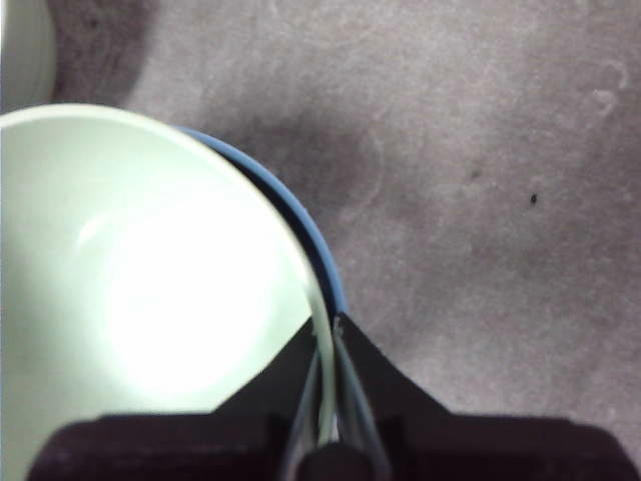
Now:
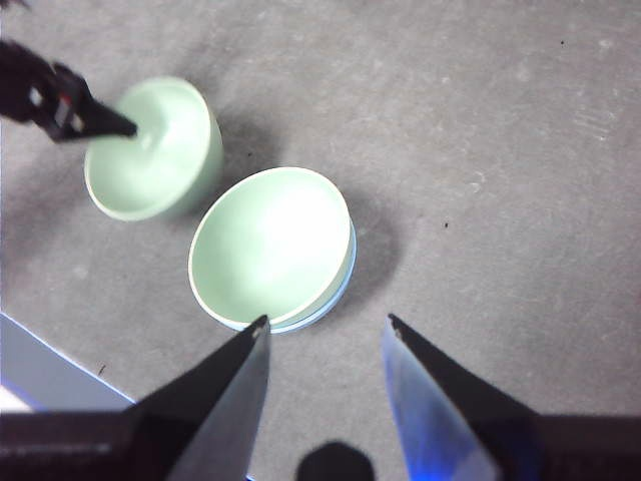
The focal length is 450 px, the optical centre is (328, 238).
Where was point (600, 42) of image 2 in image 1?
out of view
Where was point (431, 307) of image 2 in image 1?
[497, 388]
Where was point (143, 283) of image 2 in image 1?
out of view
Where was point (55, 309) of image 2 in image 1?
out of view
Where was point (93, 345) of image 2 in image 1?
out of view
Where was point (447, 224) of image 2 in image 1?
[536, 195]
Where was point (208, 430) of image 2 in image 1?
on the gripper
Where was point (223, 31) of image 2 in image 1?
out of view
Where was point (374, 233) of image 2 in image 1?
[373, 218]
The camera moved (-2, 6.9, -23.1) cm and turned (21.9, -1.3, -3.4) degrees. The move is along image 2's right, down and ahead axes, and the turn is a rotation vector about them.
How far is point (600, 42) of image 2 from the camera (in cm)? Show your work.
In image 1: out of view, so can't triangulate
Depth by eye ≈ 45.4 cm
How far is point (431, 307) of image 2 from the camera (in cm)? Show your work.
In image 1: (497, 388)
Lens distortion: small
With the camera's turn undone = (497, 388) rotated by (-21.9, 1.3, 3.4) degrees = (536, 637)
Parallax in y = 637 - 307 = 330 px
Pixels from centre = 637 - 238 = 399 px
Depth = (focal length · move down - pixels from centre · move ahead) / parallax = (450 · 6.9 - 399 · (-23.1)) / 330 = (3105 - (-9216.9)) / 330 = 12321.9 / 330 = 37.3 cm
